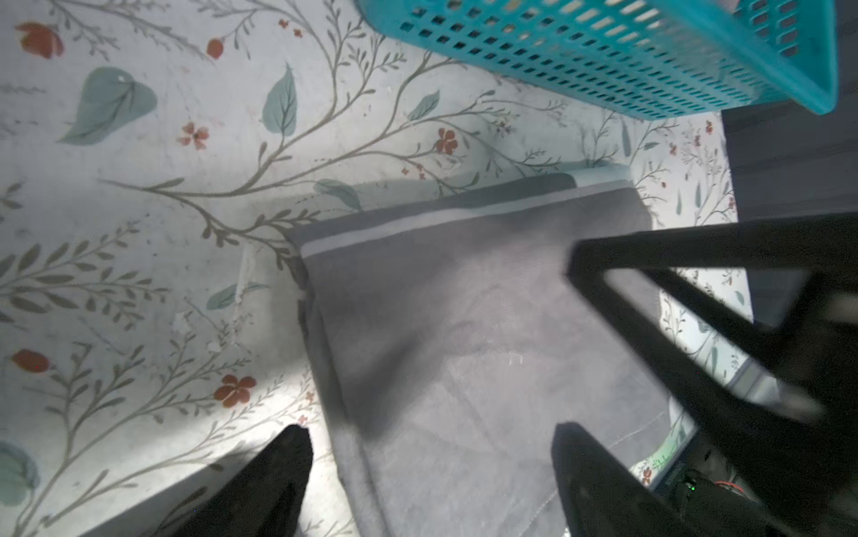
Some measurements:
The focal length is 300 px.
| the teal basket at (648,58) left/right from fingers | Right 4.9 in. |
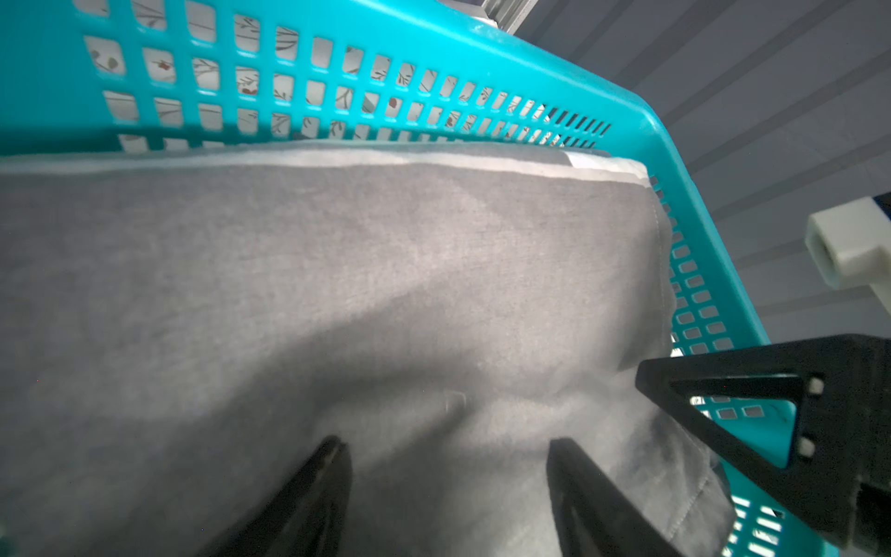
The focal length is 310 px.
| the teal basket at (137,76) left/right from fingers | Left 3.4 in. |
